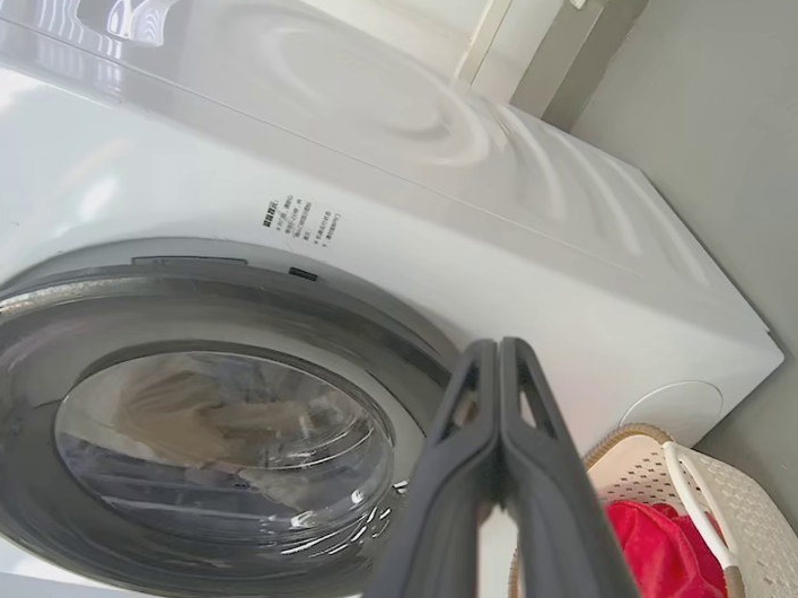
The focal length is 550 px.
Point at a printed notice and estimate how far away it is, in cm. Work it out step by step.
Location: (297, 219)
Edges: (267, 206), (334, 233)
Size in the image = sqrt((334 - 267)^2 + (233 - 206)^2) = 72 px
Physical size ≈ 5.0 cm
Distance = focal length * physical size / size in the image = 550 * 5.0 / 72 = 38.2 cm
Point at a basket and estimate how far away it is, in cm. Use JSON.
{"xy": [643, 471], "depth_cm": 57.3}
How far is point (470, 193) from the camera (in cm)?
48.6
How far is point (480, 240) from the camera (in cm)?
42.8
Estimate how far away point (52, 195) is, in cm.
37.0
